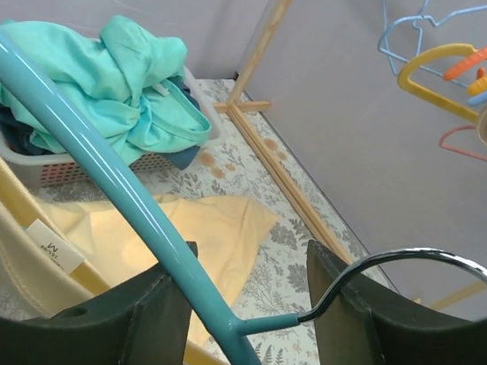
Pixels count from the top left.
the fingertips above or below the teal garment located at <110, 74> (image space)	below
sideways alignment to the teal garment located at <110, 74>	left by 179 mm
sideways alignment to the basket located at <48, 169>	left by 277 mm
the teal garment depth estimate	426 mm
